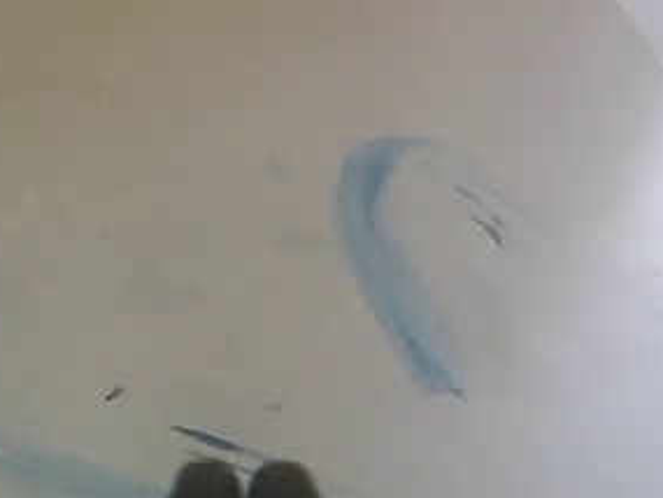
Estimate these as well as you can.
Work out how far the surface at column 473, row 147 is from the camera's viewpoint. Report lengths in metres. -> ~0.492 metres
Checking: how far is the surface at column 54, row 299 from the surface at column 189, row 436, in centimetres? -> ~7.4 centimetres
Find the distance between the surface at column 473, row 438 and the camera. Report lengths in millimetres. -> ~351 millimetres
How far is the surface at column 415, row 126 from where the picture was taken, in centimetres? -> ~50.0 centimetres
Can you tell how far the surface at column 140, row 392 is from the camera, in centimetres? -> ~34.2 centimetres
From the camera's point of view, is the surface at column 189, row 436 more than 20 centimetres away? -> yes
